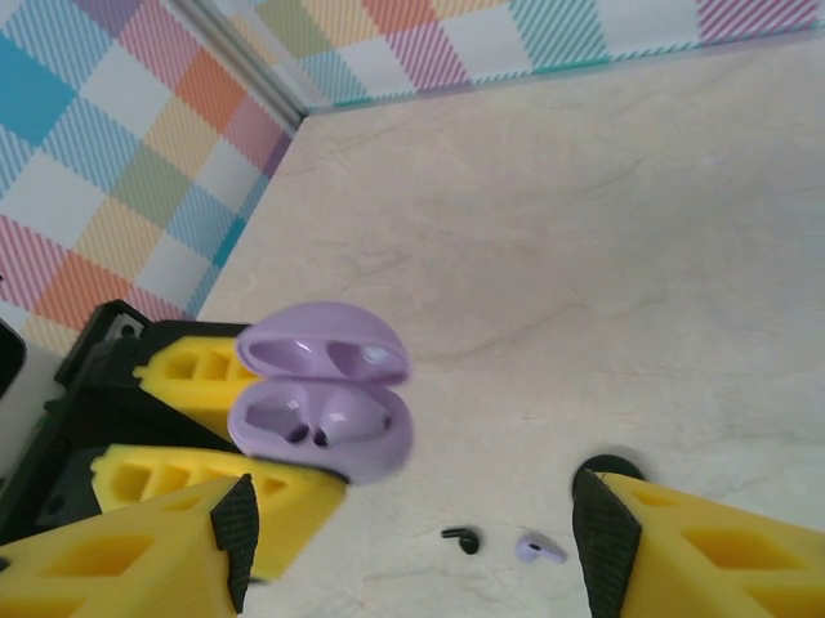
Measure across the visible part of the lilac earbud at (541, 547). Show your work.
Real size ~ 3.0 cm
Endpoints: (516, 546), (560, 548)
Size in the image = sqrt((560 - 516)**2 + (548 - 546)**2) = 44 px
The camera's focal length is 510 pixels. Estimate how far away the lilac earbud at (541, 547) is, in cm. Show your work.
Distance = focal length * real size / size in the image = 510 * 3.0 / 44 = 34.8 cm
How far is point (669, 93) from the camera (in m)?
0.469
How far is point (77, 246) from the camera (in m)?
0.638
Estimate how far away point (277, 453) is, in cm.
12.9
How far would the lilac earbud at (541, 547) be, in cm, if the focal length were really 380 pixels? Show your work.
Distance = focal length * real size / size in the image = 380 * 3.0 / 44 = 25.9 cm
